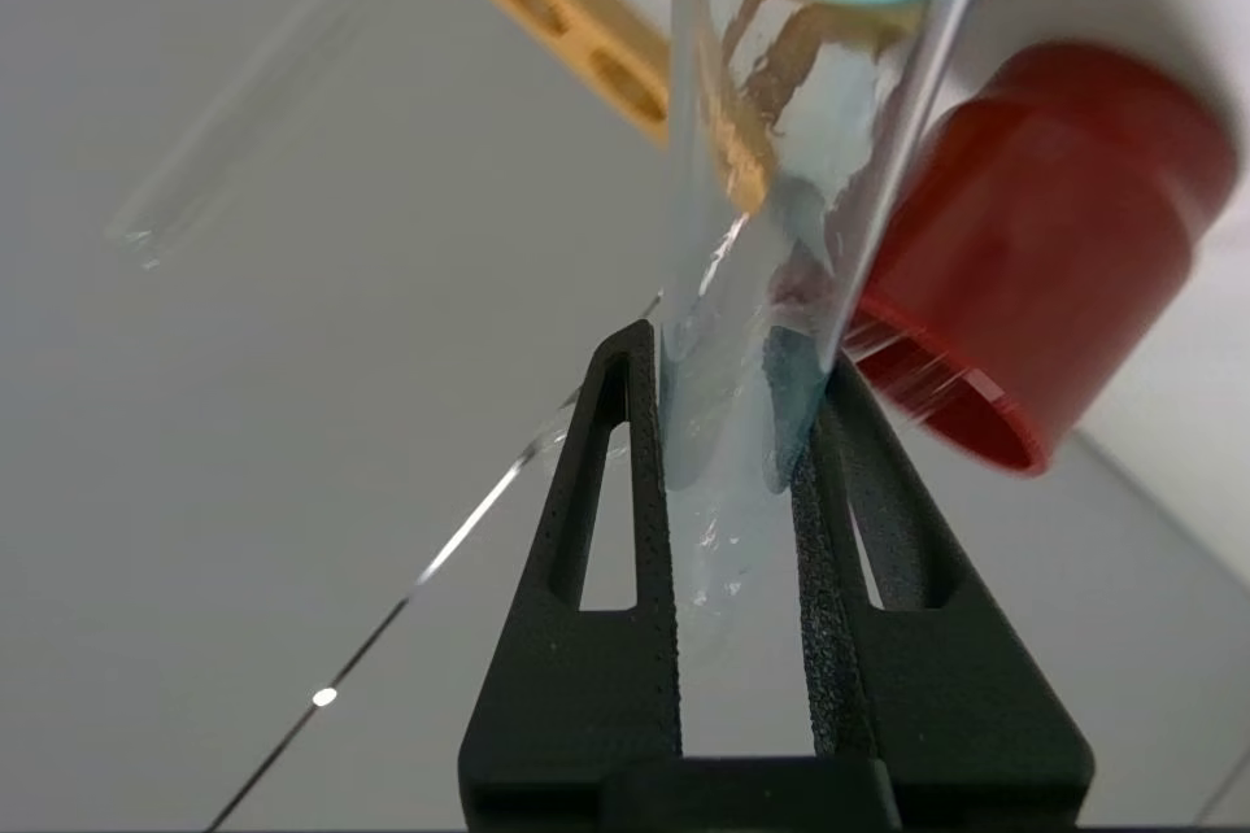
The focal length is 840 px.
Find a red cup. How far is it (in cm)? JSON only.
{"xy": [1070, 188], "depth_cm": 19.5}
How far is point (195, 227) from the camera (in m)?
0.37
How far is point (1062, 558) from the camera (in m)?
0.45
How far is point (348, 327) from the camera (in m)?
0.39
